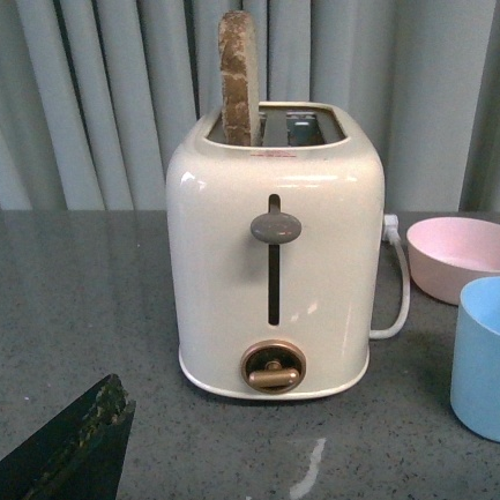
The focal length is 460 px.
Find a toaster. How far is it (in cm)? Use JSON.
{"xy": [275, 222], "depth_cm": 21.8}
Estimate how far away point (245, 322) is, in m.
0.265
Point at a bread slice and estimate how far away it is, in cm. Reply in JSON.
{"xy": [237, 34], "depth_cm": 28.2}
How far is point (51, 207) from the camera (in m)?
0.648
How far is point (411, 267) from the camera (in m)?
0.435
